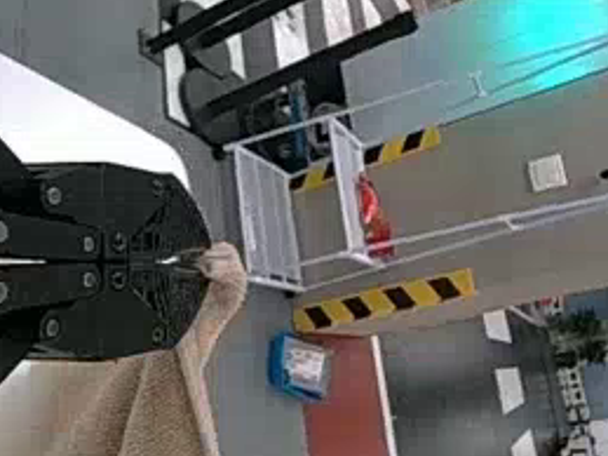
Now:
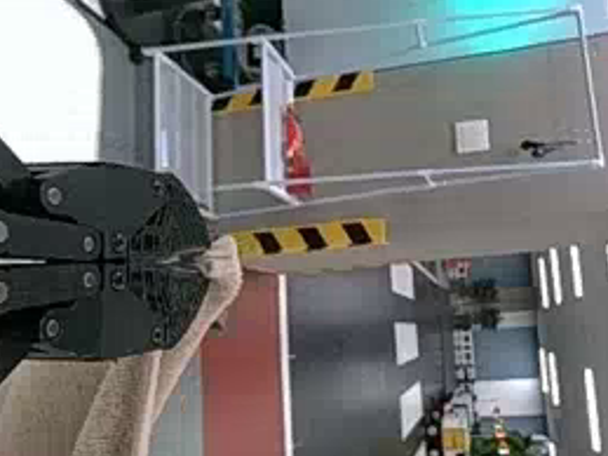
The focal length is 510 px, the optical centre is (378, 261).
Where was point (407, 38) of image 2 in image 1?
[466, 91]
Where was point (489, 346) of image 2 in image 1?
[600, 382]
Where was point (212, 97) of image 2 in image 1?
[289, 177]
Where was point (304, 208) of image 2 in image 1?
[386, 269]
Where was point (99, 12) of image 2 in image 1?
[184, 122]
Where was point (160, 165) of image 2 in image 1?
[249, 249]
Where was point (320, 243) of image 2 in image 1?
[408, 301]
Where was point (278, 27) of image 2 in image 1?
[341, 102]
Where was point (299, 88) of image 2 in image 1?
[368, 154]
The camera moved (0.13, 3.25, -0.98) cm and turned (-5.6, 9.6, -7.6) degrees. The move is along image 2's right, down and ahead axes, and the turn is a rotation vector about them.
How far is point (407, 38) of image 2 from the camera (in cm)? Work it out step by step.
Match in image 1: (466, 91)
Lens distortion: small
Without the rotation = (466, 91) rotated by (5.6, -9.6, 7.6) degrees = (407, 45)
Shift in y = 45 - 38 = 7 px, too small to triangulate
Estimated depth ≈ 208.7 cm
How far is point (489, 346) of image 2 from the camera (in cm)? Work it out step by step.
Match in image 1: (600, 382)
Lens distortion: small
Without the rotation = (600, 382) rotated by (5.6, -9.6, 7.6) degrees = (488, 346)
Shift in x = 488 - 489 = -1 px, too small to triangulate
Estimated depth ≈ 1431.9 cm
